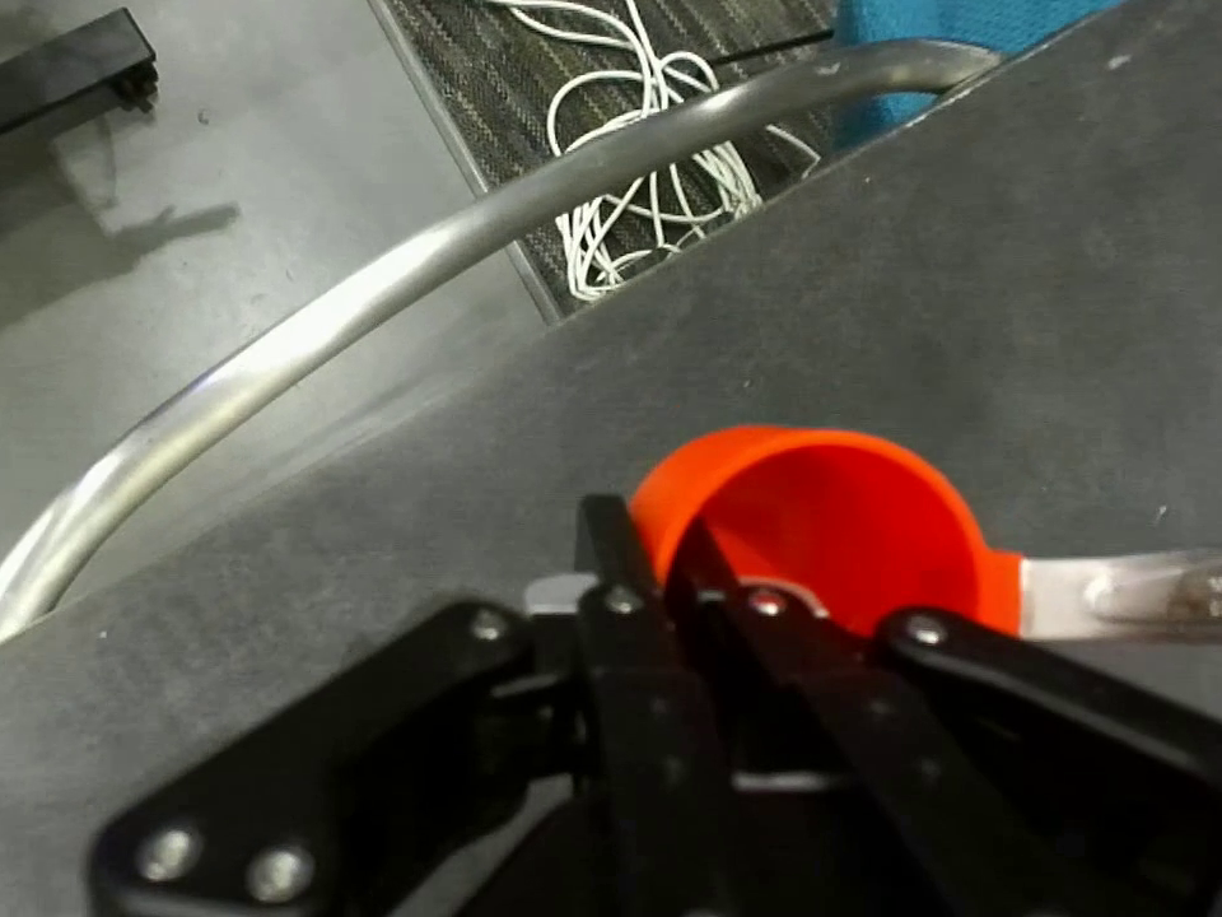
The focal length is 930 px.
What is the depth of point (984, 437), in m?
0.348
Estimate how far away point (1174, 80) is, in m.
0.391
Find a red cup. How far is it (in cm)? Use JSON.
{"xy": [826, 511], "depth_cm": 18.2}
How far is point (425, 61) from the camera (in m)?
1.197
